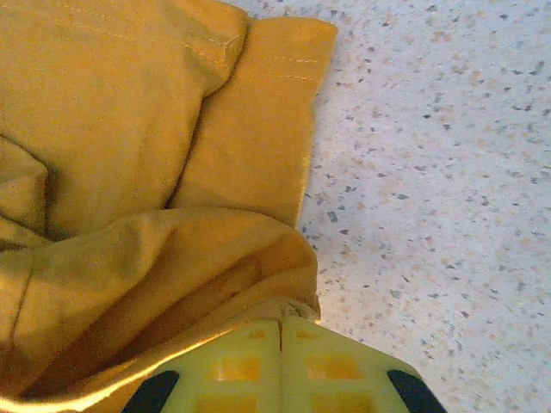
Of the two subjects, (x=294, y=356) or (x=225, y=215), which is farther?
(x=225, y=215)

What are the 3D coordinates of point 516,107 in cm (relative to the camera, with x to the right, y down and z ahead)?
(9.0, -3.8, 12.5)

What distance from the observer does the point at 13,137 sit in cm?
14.4

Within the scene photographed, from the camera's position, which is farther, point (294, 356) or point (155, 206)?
point (155, 206)

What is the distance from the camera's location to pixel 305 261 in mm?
132

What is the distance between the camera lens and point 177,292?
0.129 meters

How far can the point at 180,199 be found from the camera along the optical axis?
0.461 feet

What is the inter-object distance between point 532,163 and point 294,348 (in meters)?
0.117

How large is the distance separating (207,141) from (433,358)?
0.127 m

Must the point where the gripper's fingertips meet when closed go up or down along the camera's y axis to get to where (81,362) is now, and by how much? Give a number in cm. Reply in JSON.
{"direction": "down", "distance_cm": 2.3}

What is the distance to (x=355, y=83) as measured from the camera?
0.133m

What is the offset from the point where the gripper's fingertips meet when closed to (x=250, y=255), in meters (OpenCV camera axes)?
(-0.012, -0.017, 0.040)

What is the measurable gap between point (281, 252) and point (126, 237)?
6.0 centimetres

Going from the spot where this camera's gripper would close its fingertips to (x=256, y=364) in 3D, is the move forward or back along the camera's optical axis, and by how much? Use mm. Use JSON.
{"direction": "back", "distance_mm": 25}

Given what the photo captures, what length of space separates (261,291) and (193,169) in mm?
57

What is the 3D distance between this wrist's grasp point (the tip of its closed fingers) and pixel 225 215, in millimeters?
55

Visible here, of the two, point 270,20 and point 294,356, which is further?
point 270,20

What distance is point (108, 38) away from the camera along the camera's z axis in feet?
0.446

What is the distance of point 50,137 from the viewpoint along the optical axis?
142 millimetres

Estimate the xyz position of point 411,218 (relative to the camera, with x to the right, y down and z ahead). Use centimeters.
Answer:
(5.3, 0.4, 13.3)

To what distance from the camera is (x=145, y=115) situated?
13.2cm

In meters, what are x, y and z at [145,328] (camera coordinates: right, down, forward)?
(-0.052, 0.046, 0.131)

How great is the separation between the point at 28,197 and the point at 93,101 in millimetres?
46

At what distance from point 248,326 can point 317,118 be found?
88 mm

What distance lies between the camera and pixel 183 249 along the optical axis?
0.435ft
